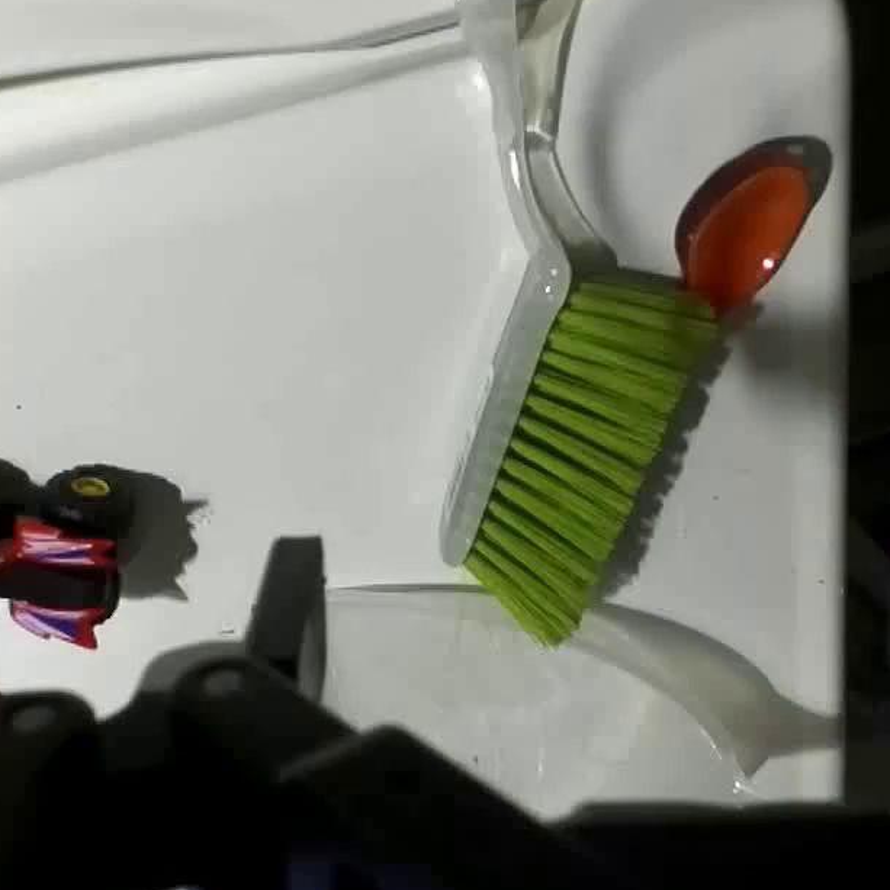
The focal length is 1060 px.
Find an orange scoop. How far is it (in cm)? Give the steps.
Location: (749, 231)
Endpoints: (700, 184), (793, 246)
Span in the image = sqrt((793 - 700)**2 + (246 - 184)**2) = 112 px
True span ~ 4.0 cm
Depth = focal length * true span / span in the image = 1060 * 4.0 / 112 = 37.9 cm
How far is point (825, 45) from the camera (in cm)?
35.5
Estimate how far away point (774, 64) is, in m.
0.354
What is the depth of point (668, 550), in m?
0.441
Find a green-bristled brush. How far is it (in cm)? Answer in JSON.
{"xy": [590, 447], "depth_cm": 36.0}
